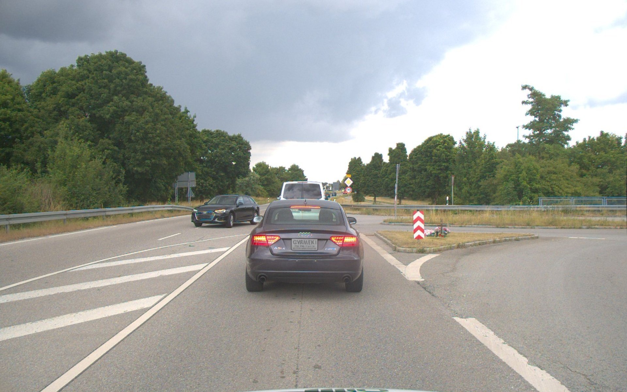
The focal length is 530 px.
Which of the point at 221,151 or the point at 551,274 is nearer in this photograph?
the point at 551,274

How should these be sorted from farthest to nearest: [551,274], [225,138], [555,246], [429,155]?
[225,138] → [429,155] → [555,246] → [551,274]

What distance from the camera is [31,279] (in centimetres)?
926

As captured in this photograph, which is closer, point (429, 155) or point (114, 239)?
point (114, 239)

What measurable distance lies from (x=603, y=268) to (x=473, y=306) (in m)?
5.61

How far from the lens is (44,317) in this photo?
6450mm

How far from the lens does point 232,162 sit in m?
72.7

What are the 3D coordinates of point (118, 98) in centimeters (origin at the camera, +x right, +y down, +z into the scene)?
(-1511, -678, 3982)

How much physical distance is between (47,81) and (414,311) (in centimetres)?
4485

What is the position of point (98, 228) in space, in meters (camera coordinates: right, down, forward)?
(-9.28, 1.42, 22.19)

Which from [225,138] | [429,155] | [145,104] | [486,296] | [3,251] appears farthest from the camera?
[225,138]

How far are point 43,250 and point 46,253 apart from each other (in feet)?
3.34

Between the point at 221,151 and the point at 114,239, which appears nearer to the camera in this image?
the point at 114,239

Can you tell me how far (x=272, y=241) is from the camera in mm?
7390

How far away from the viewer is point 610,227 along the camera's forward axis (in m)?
26.4

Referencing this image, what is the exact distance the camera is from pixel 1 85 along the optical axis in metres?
42.9

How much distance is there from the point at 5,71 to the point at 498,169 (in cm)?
4125

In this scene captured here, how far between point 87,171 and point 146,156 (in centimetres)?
1132

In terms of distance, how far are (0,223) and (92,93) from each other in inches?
983

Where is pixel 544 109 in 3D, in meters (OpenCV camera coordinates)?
(19.07, -6.67, 44.44)

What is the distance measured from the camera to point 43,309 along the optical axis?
6.88 meters

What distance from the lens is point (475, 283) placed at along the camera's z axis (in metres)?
9.19

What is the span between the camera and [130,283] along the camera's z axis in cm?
881
